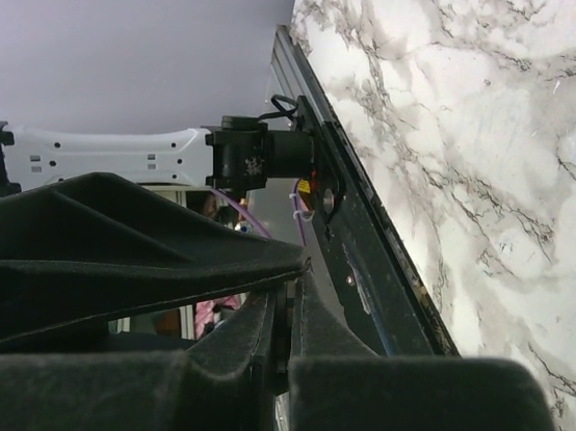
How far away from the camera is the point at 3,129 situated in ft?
1.254

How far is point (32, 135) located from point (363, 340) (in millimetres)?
382

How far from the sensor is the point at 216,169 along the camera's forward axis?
0.476 metres

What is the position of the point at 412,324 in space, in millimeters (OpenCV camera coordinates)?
(106, 93, 340)

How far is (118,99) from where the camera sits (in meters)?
0.749

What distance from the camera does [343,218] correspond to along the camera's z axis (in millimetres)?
470

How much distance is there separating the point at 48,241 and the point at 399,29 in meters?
0.326

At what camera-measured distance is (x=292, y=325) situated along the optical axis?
0.093 metres

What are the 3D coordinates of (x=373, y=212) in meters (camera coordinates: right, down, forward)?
(0.086, -0.003, 0.405)

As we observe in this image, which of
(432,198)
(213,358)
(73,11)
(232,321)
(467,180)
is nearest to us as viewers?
(213,358)

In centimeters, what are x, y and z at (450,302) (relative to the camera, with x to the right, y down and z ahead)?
(11.9, 6.4, 29.1)

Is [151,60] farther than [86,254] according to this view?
Yes

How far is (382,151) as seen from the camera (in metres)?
0.382

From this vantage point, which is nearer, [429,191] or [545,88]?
[545,88]

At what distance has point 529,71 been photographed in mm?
220

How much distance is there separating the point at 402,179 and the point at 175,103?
55.8 centimetres

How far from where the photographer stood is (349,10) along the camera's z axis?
43.7 cm

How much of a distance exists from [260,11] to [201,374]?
0.735 m

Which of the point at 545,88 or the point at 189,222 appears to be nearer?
the point at 189,222

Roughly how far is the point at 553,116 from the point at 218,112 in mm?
677

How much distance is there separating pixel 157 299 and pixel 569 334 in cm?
20.6

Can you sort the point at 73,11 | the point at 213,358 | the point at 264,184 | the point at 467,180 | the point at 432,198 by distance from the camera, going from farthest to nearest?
the point at 73,11
the point at 264,184
the point at 432,198
the point at 467,180
the point at 213,358

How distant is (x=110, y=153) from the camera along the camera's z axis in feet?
1.390
